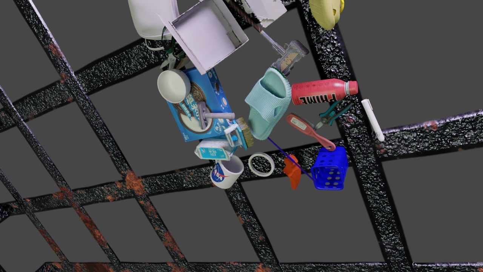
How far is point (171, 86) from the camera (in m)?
1.055
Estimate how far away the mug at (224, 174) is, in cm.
123.0
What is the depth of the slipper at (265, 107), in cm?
102.7
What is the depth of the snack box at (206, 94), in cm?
115.3
